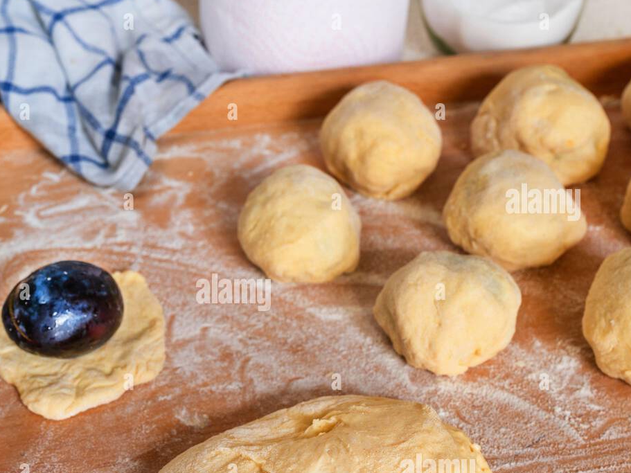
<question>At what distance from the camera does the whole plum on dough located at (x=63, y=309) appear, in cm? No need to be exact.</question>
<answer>52 centimetres</answer>
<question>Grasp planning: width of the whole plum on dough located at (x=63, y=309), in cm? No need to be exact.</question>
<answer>4 centimetres</answer>
